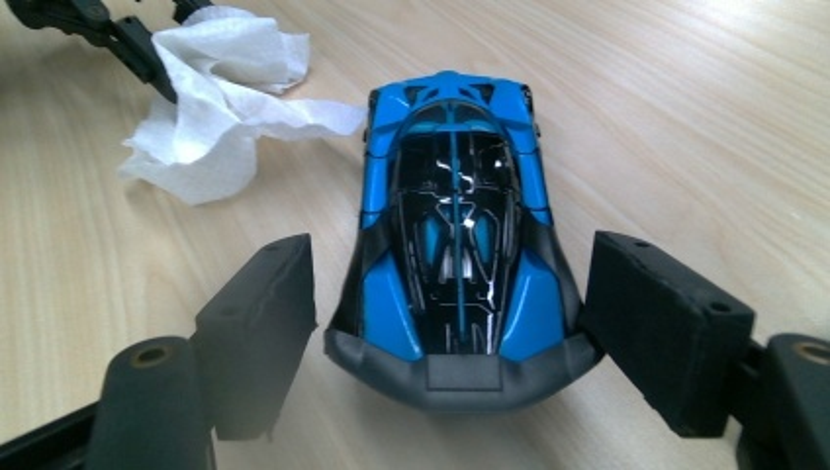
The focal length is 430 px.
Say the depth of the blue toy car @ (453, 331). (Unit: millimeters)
The depth is 111 millimeters.
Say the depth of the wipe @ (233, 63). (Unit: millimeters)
The depth is 199 millimeters.
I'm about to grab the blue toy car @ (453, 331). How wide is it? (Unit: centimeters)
It's about 6.3 centimeters across.
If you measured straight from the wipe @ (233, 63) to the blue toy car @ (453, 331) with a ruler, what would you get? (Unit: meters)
0.167 meters
